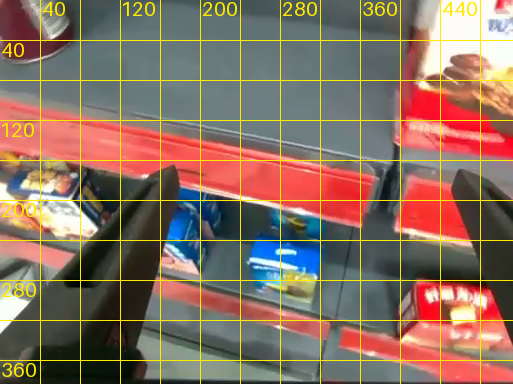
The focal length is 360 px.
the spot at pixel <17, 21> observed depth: 11.4 in
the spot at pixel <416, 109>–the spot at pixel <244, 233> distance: 19.2 in
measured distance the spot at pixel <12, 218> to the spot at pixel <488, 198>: 30.0 in
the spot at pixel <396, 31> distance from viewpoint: 11.6 in
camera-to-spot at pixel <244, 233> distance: 25.8 in
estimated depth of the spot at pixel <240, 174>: 10.0 in
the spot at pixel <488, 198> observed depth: 3.9 in
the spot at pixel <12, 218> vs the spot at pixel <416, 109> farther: The spot at pixel <12, 218>
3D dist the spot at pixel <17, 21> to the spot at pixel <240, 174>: 8.2 in
